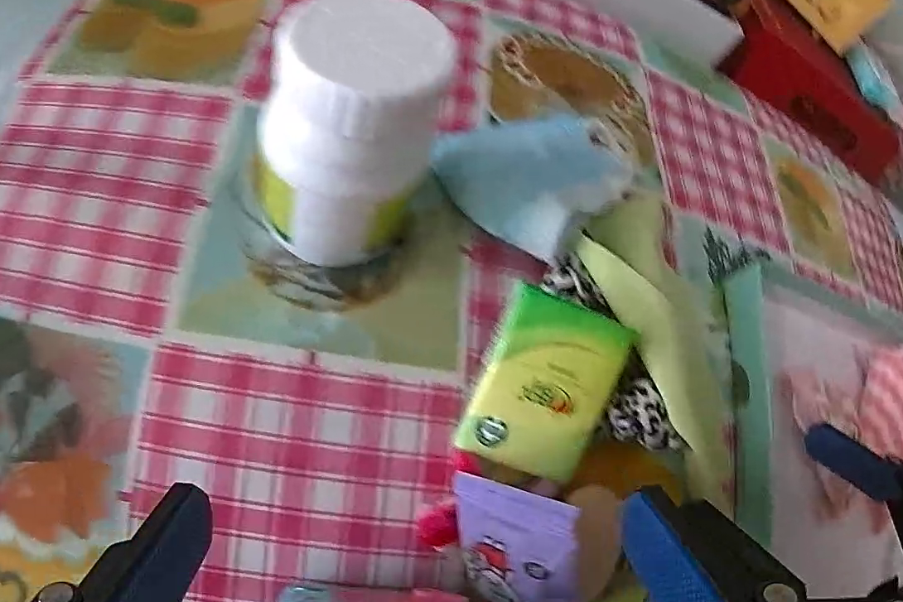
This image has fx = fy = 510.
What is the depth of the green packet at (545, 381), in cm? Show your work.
True size: about 6.1 cm
Endpoints: (509, 466), (578, 305)
Size in the image = sqrt((578 - 509)^2 + (466 - 305)^2) = 175 px
Depth = focal length * true size / size in the image = 510 * 6.1 / 175 = 17.8 cm
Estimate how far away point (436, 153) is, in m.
0.226
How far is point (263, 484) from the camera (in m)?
0.175
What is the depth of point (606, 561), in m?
0.173
